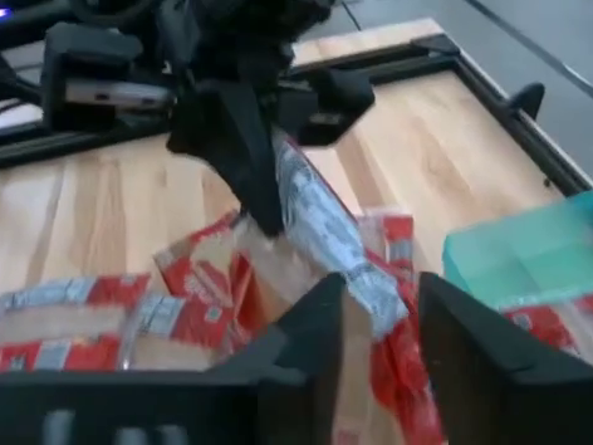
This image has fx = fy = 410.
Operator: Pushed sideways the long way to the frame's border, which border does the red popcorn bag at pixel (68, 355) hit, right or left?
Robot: Right.
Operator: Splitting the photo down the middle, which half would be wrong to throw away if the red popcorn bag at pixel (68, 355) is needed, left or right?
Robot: Left.
